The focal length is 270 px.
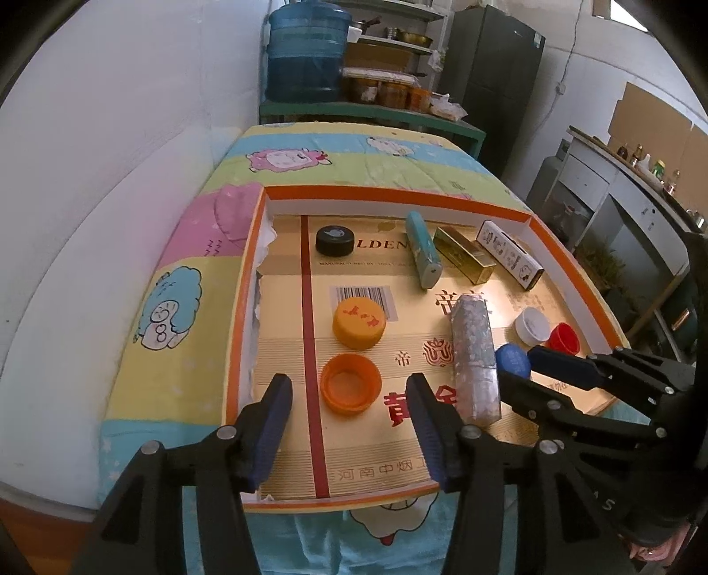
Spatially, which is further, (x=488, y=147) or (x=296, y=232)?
(x=488, y=147)

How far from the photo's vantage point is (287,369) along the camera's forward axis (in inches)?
5.50

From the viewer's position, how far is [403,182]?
32.0cm

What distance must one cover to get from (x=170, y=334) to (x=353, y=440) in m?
0.129

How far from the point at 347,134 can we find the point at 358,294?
1.424 ft

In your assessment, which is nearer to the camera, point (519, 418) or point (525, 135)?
point (519, 418)

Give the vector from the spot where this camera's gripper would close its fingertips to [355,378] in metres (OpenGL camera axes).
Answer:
(0.002, -0.002, -0.009)

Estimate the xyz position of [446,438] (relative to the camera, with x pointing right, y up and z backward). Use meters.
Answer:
(0.030, -0.041, -0.074)

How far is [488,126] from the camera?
1.488m

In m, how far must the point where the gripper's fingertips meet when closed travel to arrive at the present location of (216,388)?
0.073

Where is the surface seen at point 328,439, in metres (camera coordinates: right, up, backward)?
(-0.011, -0.064, -0.122)

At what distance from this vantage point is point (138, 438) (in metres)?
0.102

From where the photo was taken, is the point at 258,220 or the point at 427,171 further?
the point at 427,171

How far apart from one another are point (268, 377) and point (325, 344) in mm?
37

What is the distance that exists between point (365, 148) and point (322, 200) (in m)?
0.248

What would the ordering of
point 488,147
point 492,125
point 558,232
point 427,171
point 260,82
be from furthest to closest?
point 488,147, point 492,125, point 558,232, point 260,82, point 427,171

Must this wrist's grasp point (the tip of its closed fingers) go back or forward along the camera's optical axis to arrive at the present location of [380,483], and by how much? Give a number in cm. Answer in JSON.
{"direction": "back", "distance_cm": 2.0}

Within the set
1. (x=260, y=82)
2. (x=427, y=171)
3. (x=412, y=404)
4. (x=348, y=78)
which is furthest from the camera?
(x=348, y=78)

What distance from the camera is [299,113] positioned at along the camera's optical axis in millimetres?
688

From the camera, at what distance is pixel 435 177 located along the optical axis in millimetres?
355

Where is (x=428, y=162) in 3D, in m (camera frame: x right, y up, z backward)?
(0.132, 0.251, -0.404)

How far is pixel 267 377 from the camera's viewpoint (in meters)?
0.136

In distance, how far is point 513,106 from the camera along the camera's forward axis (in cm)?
133.3

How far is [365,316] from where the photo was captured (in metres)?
0.151

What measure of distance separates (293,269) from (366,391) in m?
0.097

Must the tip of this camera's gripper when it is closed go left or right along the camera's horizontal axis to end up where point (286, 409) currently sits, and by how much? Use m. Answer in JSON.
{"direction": "left", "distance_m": 0.028}

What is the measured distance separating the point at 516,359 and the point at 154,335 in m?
0.233
